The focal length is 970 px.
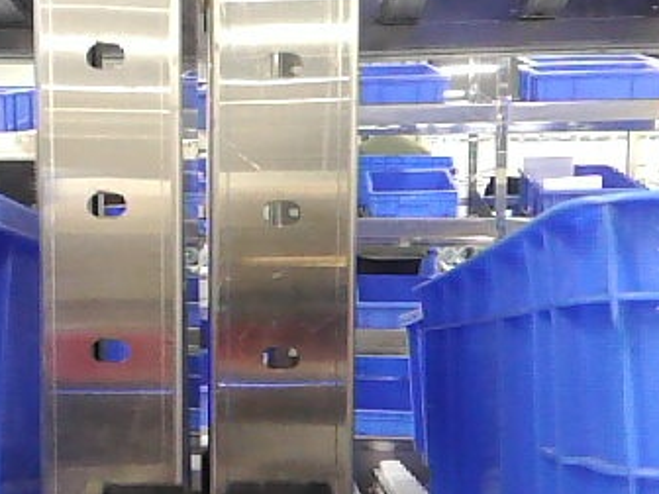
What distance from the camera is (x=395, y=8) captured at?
3.443 feet

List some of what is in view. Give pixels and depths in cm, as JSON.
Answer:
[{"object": "steel uprights", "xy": [253, 157], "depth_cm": 32.6}]

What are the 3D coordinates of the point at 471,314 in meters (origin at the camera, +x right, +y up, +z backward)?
(0.070, -0.034, -0.507)

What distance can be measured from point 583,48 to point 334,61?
837 mm

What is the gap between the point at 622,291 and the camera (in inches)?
12.23

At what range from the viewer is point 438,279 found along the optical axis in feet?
1.933

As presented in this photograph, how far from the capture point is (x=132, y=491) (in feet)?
0.352

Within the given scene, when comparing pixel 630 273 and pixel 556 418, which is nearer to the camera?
pixel 630 273

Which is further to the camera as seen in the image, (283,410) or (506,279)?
(506,279)

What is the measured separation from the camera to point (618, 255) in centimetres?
31.3

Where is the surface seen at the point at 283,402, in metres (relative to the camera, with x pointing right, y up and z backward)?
(-0.015, -0.052, -0.329)

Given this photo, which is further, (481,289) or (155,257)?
(481,289)

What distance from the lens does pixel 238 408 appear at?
0.329 meters

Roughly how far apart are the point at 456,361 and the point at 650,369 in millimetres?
262

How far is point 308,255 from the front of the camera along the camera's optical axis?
32.8 cm

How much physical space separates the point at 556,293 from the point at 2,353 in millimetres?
207

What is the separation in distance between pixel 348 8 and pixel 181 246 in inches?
3.75

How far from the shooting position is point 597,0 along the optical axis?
111.4 cm
